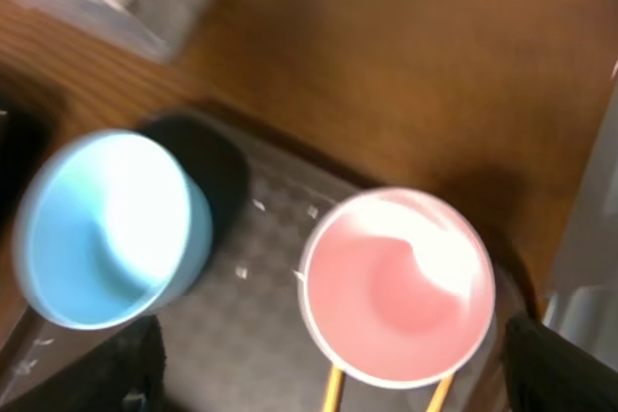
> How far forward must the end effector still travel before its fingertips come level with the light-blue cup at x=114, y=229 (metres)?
About 0.196 m along the axis.
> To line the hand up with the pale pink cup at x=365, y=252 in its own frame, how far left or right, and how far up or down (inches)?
In the gripper frame, pointing the fingers straight at the pale pink cup at x=365, y=252 calls for a shift of 0.5 in to the right and 1.5 in down.
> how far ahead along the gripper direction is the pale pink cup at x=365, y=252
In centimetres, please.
Still 10.1 cm.
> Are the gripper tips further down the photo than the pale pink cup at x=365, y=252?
Yes.
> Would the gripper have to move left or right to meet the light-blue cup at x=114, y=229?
left
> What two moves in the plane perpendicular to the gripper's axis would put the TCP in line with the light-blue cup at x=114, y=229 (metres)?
It's 0.160 m to the left and 0.081 m down.
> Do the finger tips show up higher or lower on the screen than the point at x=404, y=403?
The finger tips are higher in the image.
